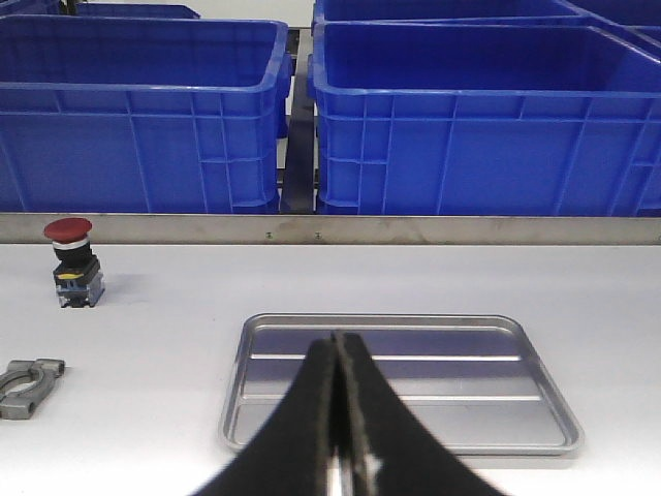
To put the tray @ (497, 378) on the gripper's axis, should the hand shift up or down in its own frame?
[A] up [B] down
[B]
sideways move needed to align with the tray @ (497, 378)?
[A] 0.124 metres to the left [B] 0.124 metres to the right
[B]
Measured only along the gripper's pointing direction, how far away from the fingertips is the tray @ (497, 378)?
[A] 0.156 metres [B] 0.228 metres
[B]
